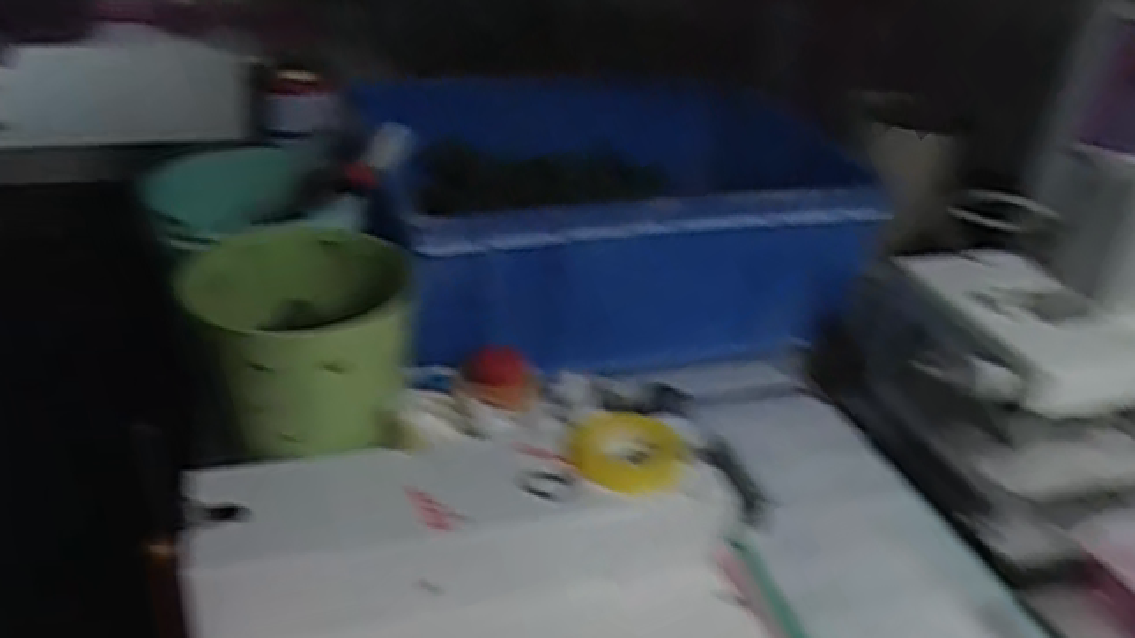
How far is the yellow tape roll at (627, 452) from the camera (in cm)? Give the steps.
Endpoints: (567, 436), (685, 466)
True span ≈ 6.3 cm
Span in the image = √((685 - 567)² + (466 - 436)²) = 122 px
Focal length ≈ 1000 px
Distance = focal length × true span / span in the image = 1000 × 6.3 / 122 = 51.6 cm
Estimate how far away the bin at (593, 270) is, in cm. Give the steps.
Endpoints: (385, 186), (888, 210)
True span ≈ 36.7 cm
Span in the image = √((888 - 385)² + (210 - 186)²) = 504 px
Distance = focal length × true span / span in the image = 1000 × 36.7 / 504 = 72.8 cm
